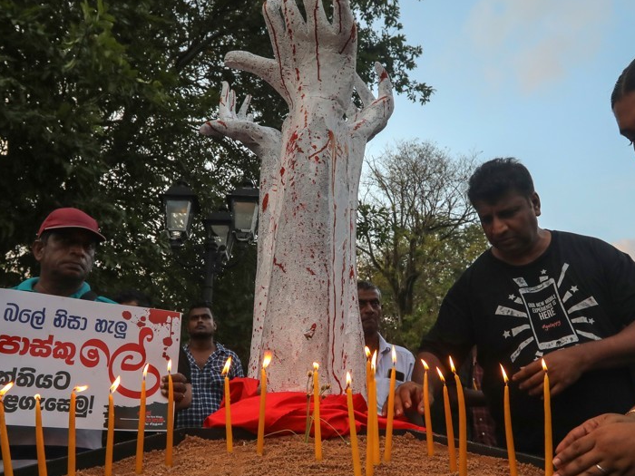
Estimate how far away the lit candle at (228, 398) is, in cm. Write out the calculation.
Edges: (226, 358), (228, 452)
Actual size ≈ 30.8 cm
Size in the image = √((228 − 226)² + (452 − 358)²) = 94 px
Focal length ≈ 720 px
Distance from the camera = focal length × actual size ÷ size in the image = 720 × 30.8 ÷ 94 = 235.9 cm
